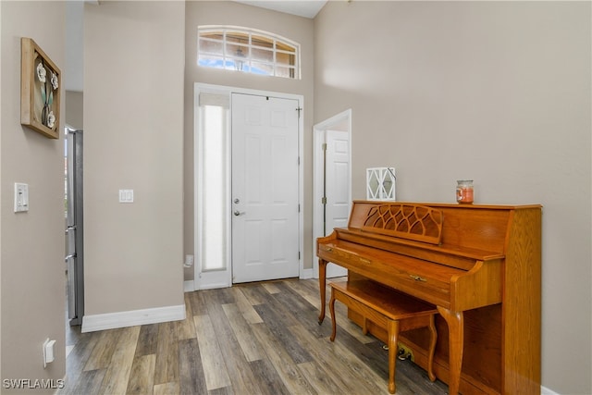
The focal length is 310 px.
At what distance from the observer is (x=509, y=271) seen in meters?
1.58

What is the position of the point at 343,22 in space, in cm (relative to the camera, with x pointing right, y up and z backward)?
(55, 202, -361)

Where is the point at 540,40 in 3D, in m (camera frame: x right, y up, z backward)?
(1.32, 0.85, -1.68)

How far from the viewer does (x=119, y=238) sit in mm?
2797

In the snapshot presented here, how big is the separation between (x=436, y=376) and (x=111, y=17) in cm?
377

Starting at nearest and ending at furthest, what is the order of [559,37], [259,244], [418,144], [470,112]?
[559,37] < [470,112] < [418,144] < [259,244]

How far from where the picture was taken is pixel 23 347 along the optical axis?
131cm

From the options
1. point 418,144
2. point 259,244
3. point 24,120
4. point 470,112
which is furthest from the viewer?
point 259,244

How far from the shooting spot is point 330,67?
391 centimetres

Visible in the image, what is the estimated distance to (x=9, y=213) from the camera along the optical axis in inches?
47.0

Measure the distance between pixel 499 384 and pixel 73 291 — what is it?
10.6ft

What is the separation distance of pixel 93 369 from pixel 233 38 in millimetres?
3820

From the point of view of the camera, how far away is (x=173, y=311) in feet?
9.59

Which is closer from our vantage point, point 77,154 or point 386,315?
point 386,315

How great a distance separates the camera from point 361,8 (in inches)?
129

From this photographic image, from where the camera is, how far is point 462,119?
2.15 m

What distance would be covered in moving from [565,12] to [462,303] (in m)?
1.55

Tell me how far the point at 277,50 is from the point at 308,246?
274 centimetres

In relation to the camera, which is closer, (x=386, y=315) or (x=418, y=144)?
(x=386, y=315)

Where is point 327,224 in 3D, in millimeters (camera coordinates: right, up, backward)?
(441, -370, -4328)

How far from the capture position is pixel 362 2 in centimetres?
326

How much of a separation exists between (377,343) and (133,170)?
2546 millimetres

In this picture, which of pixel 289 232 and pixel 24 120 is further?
pixel 289 232
